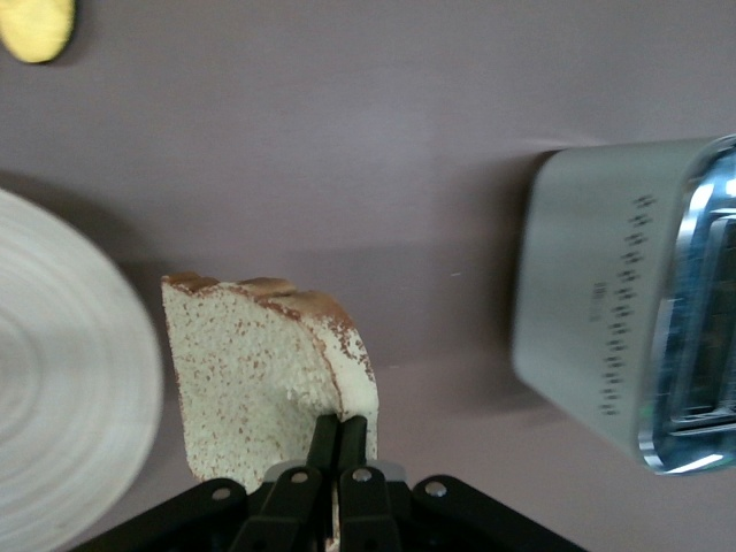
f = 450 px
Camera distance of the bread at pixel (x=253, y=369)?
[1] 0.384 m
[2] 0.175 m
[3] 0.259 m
[2] 0.175 m
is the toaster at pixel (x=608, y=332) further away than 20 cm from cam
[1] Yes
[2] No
[1] Yes
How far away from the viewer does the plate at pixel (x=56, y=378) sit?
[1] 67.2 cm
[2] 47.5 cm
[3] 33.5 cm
[3] 33.5 cm
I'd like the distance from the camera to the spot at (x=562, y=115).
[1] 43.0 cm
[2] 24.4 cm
[1] 43.0 cm
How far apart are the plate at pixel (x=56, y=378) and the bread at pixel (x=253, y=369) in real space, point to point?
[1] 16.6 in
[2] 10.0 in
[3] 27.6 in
[2] 10.0 in
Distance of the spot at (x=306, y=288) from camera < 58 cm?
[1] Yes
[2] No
[1] Yes
